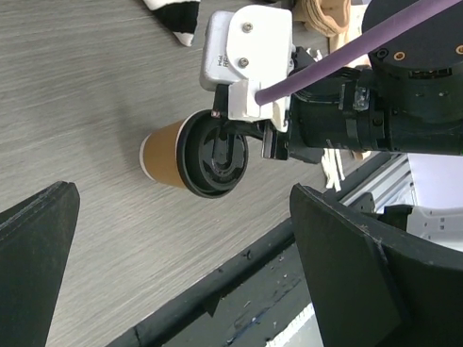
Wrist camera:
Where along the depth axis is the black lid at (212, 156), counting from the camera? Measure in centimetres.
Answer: Roughly 35.9 centimeters from the viewpoint.
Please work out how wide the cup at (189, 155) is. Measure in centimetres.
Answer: Maybe 7.8 centimeters.
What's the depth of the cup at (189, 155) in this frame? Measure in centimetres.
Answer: It's 34.7 centimeters away.
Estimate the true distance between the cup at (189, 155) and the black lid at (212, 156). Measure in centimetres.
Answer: Around 2.5 centimeters.
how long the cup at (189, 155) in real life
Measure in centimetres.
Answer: Looks like 11.1 centimeters.
